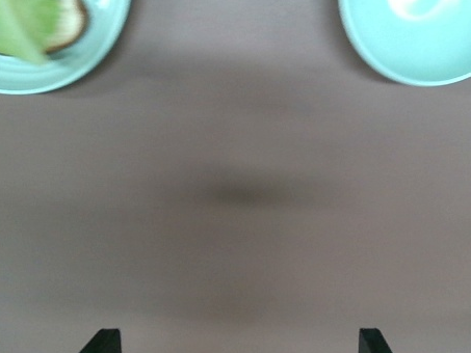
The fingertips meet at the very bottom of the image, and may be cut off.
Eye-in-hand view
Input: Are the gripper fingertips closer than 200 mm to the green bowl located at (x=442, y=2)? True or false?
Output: False.
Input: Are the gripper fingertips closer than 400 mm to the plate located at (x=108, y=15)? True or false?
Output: True.
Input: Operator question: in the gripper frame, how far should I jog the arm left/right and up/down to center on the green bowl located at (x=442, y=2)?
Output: Right by 145 mm, up by 189 mm.
